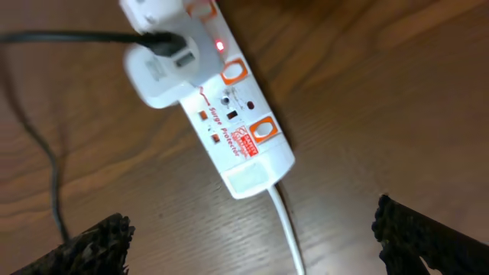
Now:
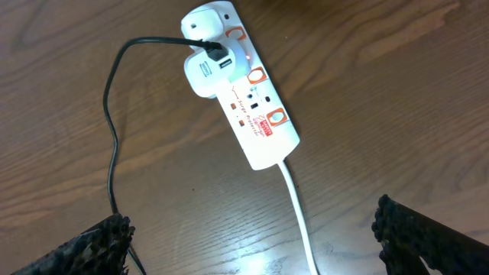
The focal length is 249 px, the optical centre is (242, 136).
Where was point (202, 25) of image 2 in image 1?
[151, 0]
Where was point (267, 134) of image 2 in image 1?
[251, 154]
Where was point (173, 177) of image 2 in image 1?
[135, 201]
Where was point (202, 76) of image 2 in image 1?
[153, 79]
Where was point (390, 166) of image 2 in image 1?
[410, 186]
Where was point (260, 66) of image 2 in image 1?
[238, 56]
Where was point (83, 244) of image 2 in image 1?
on the gripper
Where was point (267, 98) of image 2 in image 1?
[250, 104]
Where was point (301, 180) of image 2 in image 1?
[296, 204]
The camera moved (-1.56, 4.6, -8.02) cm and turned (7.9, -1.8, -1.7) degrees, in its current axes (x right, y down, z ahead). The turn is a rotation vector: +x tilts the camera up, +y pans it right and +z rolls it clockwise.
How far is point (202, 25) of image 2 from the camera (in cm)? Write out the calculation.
Match in image 1: (151, 0)
Lens distortion: small
With the camera's turn undone = (151, 0) rotated by (-7.9, 1.8, 1.7) degrees = (168, 41)
Parallax in x = 168 - 202 = -34 px
Pixels from centre = 168 - 242 = -74 px
Depth = (focal length · move right - pixels from centre · move ahead) / parallax = (249 · (-1.56) - (-74) · (-8.02)) / (-34) = (-388.44 - 593.48) / (-34) = -981.92 / (-34) = 28.9 cm
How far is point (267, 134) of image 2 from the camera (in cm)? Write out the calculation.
Match in image 1: (251, 154)
Lens distortion: small
With the camera's turn undone = (251, 154) rotated by (-7.9, 1.8, 1.7) degrees = (258, 190)
Parallax in y = 190 - 134 = 56 px
Pixels from centre = 190 - 136 = 54 px
Depth = (focal length · move down - pixels from centre · move ahead) / parallax = (249 · 4.6 - 54 · (-8.02)) / 56 = (1145.4 - (-433.08)) / 56 = 1578.48 / 56 = 28.2 cm
